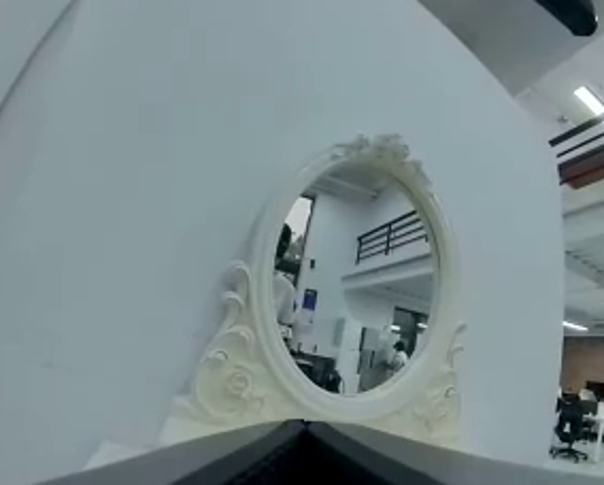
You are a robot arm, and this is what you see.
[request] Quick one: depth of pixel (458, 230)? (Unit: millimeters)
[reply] Pixel (458, 230) sits about 900 mm away.
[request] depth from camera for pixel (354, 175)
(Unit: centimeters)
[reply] Its depth is about 81.0 cm.
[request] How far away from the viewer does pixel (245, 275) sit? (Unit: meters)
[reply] Pixel (245, 275) sits about 0.647 m away.
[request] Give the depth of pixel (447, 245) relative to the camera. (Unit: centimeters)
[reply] Looks like 83.2 cm.
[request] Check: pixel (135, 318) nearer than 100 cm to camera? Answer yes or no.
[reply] Yes
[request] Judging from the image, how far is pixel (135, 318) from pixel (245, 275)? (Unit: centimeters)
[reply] Approximately 25.0 cm.
